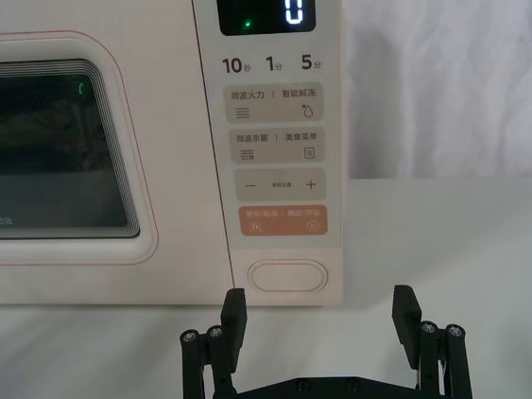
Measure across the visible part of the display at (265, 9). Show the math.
Actual span ≈ 5.2 cm
Opposite edges: (218, 12), (314, 7)
Span in the image = √((314 - 218)² + (12 - 7)²) = 96 px
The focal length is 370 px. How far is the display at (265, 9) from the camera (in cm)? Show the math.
Depth = focal length × actual span / span in the image = 370 × 5.2 / 96 = 20.0 cm
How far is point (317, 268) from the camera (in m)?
0.266
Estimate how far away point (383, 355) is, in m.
0.254
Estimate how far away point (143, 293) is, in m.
0.286
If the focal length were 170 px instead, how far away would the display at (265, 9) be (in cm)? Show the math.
Depth = focal length × actual span / span in the image = 170 × 5.2 / 96 = 9.2 cm
